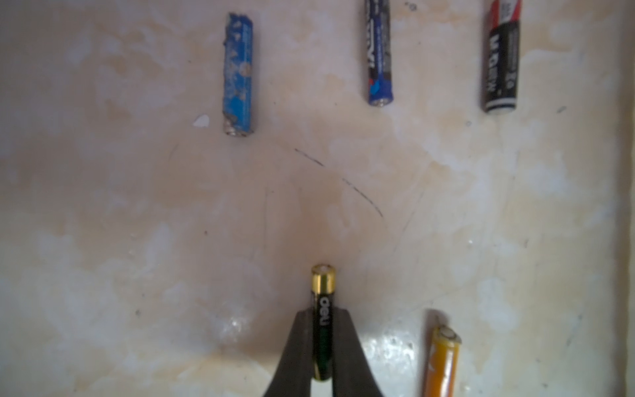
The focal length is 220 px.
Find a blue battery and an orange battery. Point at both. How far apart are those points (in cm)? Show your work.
Blue battery: pixel (239, 28), depth ≈ 8.5 cm
Orange battery: pixel (446, 341), depth ≈ 9.3 cm
Offset in the image plane ≈ 14.4 cm
Depth offset = 9.3 - 8.5 = 0.8 cm
Distance = √(offset in the image plane² + depth offset²) = √(14.4² + 0.8²) = 14.4 cm
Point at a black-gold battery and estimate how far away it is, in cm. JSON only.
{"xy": [322, 272], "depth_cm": 9.4}
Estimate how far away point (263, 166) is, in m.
0.098
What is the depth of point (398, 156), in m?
0.098
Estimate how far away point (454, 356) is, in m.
0.093
